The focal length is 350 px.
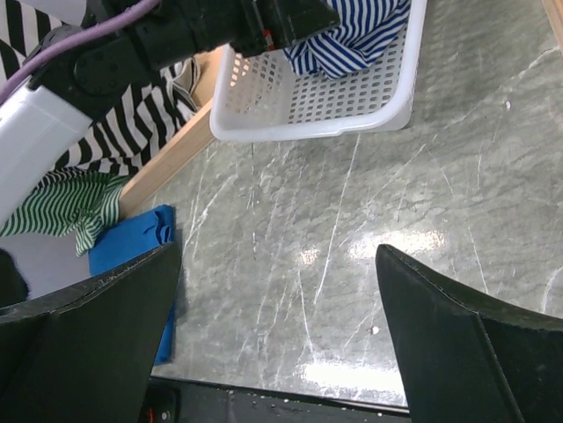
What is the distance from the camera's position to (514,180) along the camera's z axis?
0.319m

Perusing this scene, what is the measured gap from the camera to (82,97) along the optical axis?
28.8 centimetres

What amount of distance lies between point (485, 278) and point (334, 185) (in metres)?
0.197

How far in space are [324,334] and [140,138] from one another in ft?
1.676

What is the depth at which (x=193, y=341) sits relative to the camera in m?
0.546

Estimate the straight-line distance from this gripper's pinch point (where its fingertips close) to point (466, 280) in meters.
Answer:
0.255

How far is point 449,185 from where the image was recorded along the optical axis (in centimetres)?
35.4

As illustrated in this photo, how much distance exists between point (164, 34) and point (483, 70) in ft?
1.038

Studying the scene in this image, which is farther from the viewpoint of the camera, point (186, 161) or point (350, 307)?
point (186, 161)

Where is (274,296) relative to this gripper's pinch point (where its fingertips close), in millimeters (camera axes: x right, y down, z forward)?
(-14, 98, 316)

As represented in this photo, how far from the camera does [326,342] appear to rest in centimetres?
40.5

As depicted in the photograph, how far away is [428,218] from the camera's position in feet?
1.182

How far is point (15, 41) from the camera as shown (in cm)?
52.9

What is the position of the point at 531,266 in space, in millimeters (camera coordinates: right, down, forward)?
(213, 49, 299)

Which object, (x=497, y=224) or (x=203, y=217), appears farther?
(x=203, y=217)

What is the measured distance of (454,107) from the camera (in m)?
0.366

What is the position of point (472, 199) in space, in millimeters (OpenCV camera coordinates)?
(181, -10, 338)

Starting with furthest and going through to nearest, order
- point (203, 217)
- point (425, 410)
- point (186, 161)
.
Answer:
point (186, 161) > point (203, 217) > point (425, 410)

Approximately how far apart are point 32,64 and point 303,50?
0.961 ft

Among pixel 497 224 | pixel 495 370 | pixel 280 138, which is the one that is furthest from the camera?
pixel 280 138

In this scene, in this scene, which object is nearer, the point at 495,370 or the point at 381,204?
the point at 495,370

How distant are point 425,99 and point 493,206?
0.467 ft

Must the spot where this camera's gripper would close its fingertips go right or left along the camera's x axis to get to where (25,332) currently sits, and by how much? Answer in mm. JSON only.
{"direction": "left", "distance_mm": 44}

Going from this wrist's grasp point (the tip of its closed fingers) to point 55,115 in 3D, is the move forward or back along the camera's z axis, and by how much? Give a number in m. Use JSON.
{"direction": "forward", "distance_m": 0.135}

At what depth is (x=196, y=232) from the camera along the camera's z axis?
23.34 inches

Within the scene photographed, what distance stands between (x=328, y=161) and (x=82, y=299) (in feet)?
1.281

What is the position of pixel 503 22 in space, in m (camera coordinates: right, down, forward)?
(0.221, -0.193, 0.351)
